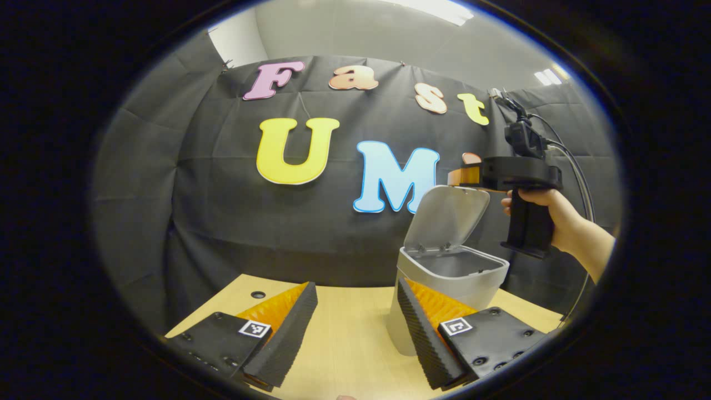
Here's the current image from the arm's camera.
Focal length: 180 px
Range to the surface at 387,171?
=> ~716 mm.
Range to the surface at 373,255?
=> ~735 mm.
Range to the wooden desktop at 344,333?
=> ~370 mm.
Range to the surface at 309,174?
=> ~689 mm.
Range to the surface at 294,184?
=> ~680 mm.
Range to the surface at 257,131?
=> ~641 mm.
